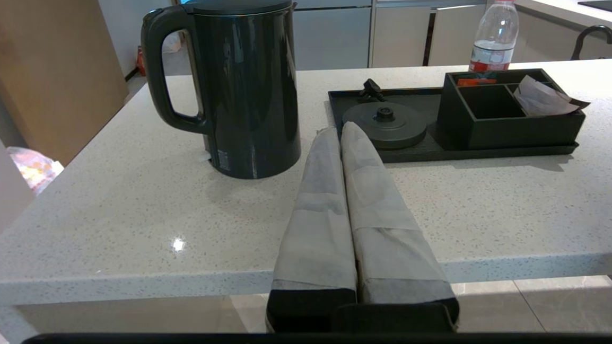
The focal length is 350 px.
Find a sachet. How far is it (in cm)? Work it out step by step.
Position in the image: (542, 100)
Opposite edges: (542, 115), (555, 89)
Size in pixels = sqrt((555 - 542)**2 + (115 - 89)**2) = 29 px
Real size ~ 4.2 cm
Depth = focal length * real size / size in pixels = 350 * 4.2 / 29 = 50.7 cm
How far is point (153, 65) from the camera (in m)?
0.385
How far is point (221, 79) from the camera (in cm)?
41.3
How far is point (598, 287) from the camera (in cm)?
127.5
